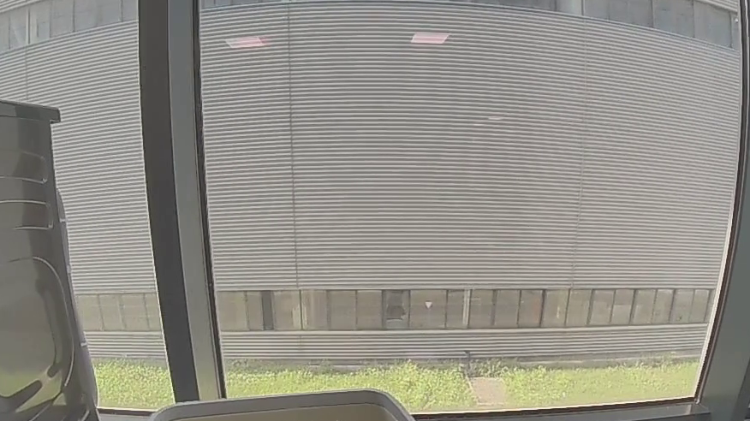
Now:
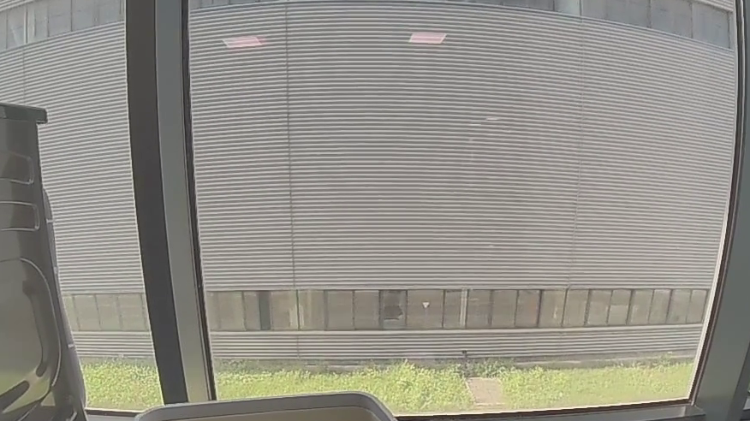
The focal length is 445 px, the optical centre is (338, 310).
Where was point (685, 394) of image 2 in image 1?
[690, 392]
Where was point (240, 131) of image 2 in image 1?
[244, 131]
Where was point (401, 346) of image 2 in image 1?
[403, 346]
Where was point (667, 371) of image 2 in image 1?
[670, 371]
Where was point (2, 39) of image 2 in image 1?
[8, 40]
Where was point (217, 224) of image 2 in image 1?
[222, 224]
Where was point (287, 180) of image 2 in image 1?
[295, 181]
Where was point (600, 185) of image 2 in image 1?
[604, 184]
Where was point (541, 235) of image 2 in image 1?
[546, 234]
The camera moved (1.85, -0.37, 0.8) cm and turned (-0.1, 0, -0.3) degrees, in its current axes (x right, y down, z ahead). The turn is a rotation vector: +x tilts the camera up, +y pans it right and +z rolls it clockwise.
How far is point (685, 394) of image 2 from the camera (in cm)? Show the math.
Same point in image 1: (690, 392)
Lens distortion: too large to triangulate
Depth ≈ 115.3 cm
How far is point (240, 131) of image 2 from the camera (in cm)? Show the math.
Same point in image 1: (244, 131)
Lens distortion: too large to triangulate
Depth ≈ 93.6 cm
